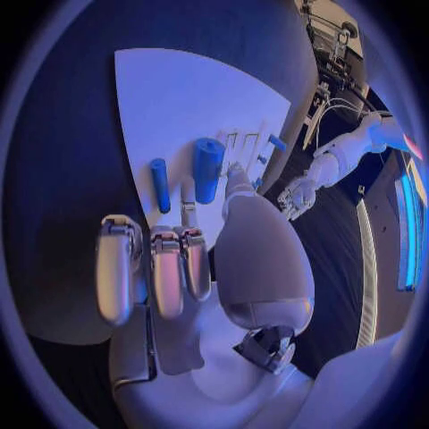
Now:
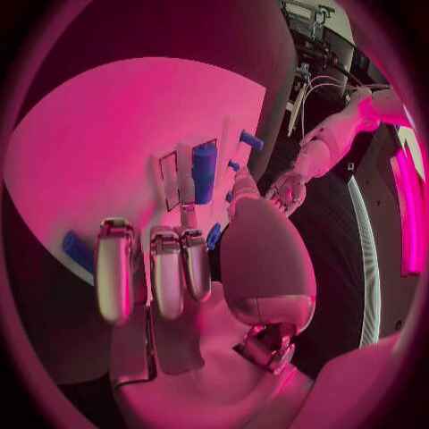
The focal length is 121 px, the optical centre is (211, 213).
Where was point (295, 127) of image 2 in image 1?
[310, 141]
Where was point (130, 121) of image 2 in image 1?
[215, 101]
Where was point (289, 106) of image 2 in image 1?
[306, 120]
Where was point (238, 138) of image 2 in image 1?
[266, 140]
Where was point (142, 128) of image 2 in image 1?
[219, 108]
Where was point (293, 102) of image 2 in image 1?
[311, 117]
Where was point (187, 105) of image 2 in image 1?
[244, 104]
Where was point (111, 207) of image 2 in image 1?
[185, 155]
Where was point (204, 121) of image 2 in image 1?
[250, 118]
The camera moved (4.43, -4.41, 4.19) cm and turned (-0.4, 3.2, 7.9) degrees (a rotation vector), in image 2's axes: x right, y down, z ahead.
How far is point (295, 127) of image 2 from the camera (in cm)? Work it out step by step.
Match in image 1: (310, 141)
Lens distortion: too large to triangulate
Depth by eye ≈ 131.5 cm
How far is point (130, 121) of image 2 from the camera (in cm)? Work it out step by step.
Match in image 1: (215, 101)
Lens distortion: too large to triangulate
Depth by eye ≈ 6.8 cm
